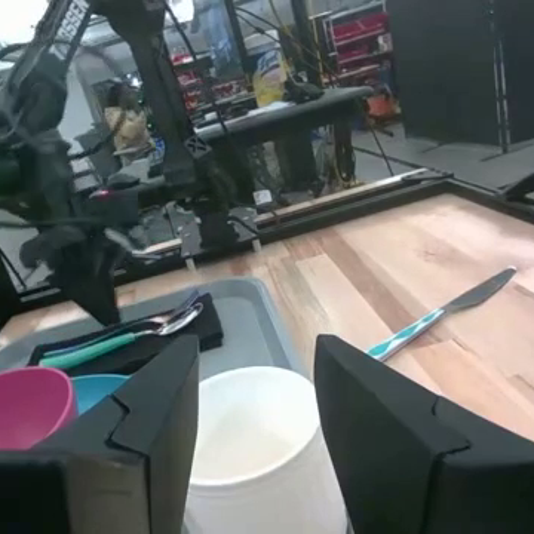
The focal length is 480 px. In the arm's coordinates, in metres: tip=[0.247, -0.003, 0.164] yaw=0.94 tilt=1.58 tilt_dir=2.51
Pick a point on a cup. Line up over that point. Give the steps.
Cup: pixel (246, 432)
Where the gripper would land: below the image
Gap right in the image ≈ -0.016 m
Gap up in the image ≈ 0.098 m
Image right, in the arm's axes = (cos(yaw), sin(yaw)) = (cos(0.94), sin(0.94)) = (0.590, 0.808)
Image up, in the arm's axes = (-sin(yaw), cos(yaw)) = (-0.808, 0.590)
Move = gap right × image right + gap up × image up = -0.016 × (0.590, 0.808) + 0.098 × (-0.808, 0.590) = (-0.089, 0.045) m
New position = tip + move = (0.247, -0.003) + (-0.089, 0.045) = (0.158, 0.042) m
Length of the move = √((-0.089)² + 0.045²) = 0.100 m
Lined up before moving (within 0.02 m)? 0.100 ≥ 0.02, so no
